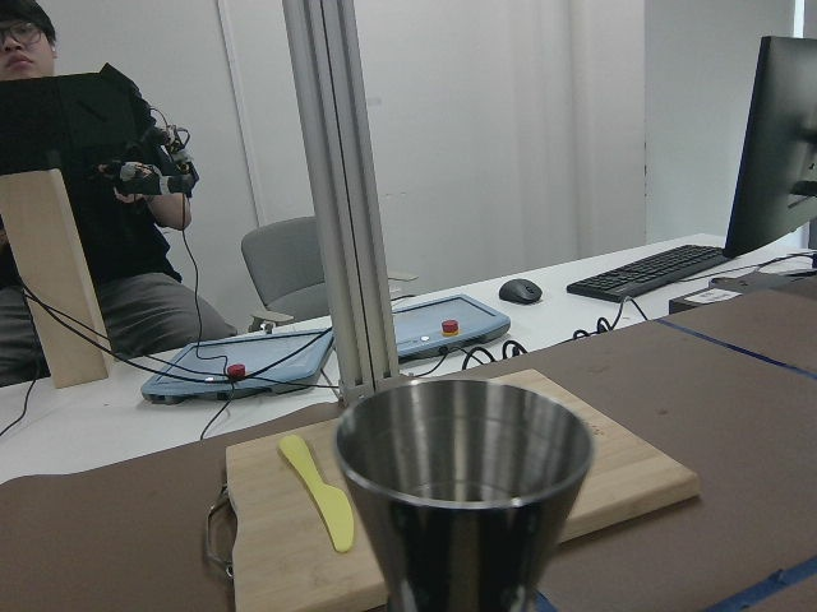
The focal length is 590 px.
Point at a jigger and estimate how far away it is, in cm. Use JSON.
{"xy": [464, 471], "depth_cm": 13.6}
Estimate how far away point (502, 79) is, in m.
2.721
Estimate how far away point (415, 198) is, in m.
2.697
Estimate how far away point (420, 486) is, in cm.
13.5
